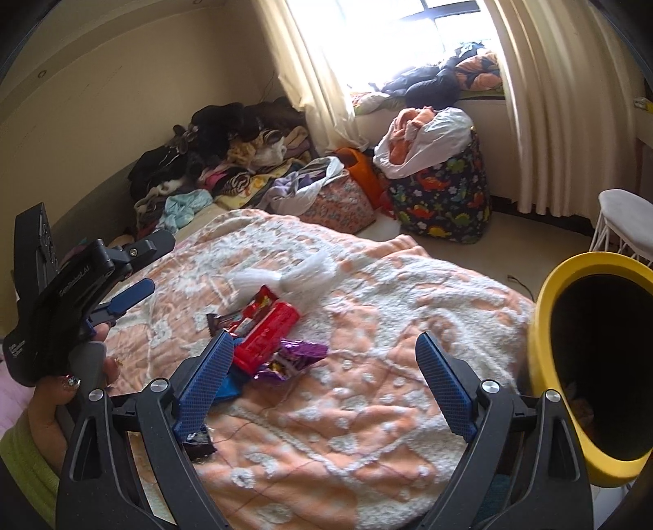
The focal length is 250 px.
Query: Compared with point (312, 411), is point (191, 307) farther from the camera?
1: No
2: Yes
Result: 2
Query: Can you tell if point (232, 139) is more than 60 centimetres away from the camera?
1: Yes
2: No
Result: 1
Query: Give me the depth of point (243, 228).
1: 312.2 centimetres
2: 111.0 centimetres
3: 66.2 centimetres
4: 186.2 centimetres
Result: 3
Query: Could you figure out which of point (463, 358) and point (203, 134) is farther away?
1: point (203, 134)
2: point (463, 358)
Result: 1
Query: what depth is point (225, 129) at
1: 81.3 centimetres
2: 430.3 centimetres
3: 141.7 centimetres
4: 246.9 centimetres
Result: 3
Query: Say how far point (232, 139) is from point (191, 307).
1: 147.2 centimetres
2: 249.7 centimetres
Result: 1
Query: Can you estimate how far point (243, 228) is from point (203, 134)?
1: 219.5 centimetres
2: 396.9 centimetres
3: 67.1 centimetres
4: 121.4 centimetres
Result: 4
